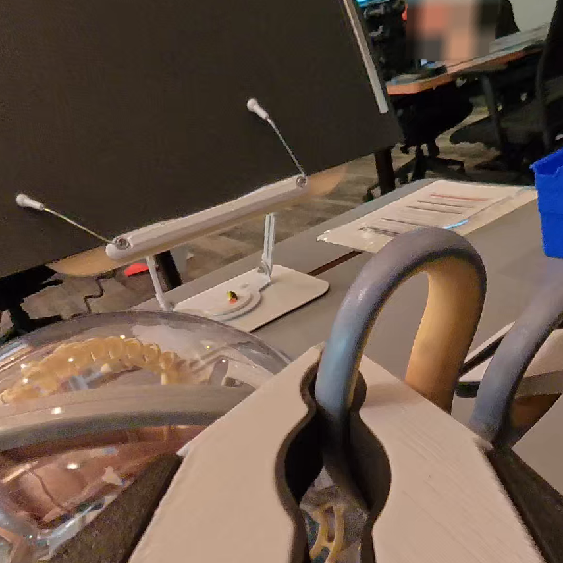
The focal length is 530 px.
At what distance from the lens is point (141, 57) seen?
575 mm

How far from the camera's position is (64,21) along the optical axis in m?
0.564

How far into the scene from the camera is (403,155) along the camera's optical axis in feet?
12.723

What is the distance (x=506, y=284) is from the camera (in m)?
0.571

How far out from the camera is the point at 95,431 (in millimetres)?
150

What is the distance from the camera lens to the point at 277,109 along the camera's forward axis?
602mm

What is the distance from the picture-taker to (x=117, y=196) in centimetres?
55.1

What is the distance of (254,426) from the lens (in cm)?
9.9

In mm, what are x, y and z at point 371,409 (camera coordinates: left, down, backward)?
(-19, 26, -103)

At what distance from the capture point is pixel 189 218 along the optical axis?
0.554 metres
